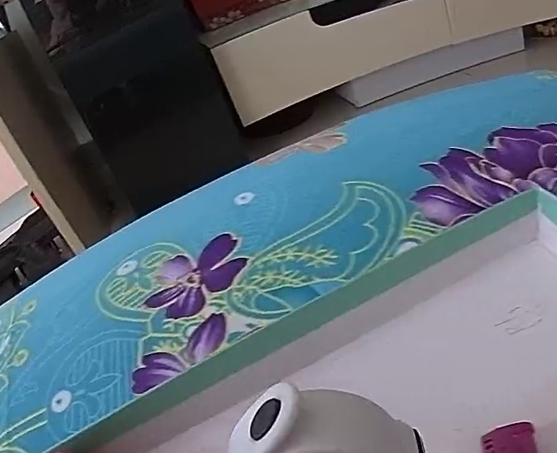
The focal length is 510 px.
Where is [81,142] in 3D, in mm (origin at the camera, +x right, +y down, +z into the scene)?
(-592, -275, 1459)

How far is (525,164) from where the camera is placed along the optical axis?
0.282 metres

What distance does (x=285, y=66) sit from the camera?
1257 millimetres

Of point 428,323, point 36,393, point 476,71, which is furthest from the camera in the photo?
point 476,71

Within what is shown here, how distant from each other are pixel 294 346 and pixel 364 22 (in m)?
1.211

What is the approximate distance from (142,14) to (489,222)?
1.044 meters

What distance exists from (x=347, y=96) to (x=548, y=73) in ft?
3.673

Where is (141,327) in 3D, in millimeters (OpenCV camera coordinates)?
(-81, 57, 289)

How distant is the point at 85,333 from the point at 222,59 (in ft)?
3.321

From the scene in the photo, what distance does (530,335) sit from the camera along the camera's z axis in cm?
19.4

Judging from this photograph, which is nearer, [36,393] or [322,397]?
[322,397]

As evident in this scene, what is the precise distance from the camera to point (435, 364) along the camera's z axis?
20.0 cm

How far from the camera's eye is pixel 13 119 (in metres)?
0.885

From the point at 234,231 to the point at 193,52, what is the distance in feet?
3.067

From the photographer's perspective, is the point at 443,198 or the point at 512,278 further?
the point at 443,198

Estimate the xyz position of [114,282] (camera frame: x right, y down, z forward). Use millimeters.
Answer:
(-110, 34, 330)

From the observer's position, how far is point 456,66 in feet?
4.753

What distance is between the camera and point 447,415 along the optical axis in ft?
0.589

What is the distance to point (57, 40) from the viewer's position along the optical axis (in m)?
1.019

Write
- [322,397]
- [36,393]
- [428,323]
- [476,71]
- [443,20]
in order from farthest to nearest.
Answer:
[476,71]
[443,20]
[36,393]
[428,323]
[322,397]

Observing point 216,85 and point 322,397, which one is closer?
point 322,397

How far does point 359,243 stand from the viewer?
0.277 m

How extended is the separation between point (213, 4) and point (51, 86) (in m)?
0.513
